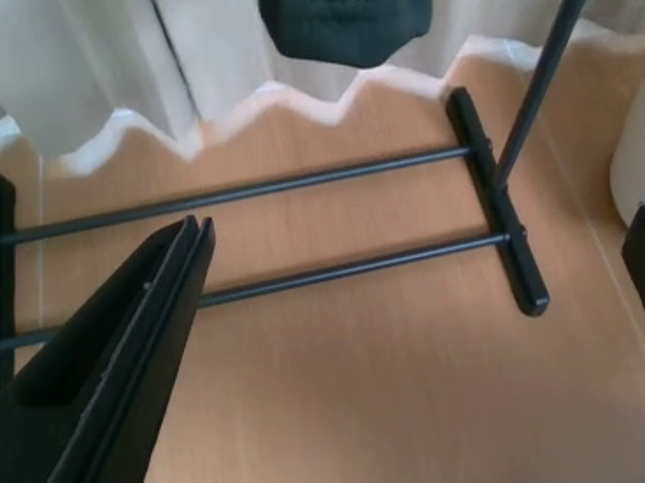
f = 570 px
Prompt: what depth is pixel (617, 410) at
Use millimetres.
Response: 750

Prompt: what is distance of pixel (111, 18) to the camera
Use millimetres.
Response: 771

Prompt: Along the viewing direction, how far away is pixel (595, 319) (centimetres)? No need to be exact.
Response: 81

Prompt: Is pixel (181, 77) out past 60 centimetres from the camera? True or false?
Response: true

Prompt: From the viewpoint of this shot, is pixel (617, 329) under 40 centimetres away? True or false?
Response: false

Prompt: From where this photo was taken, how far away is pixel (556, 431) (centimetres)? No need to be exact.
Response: 74

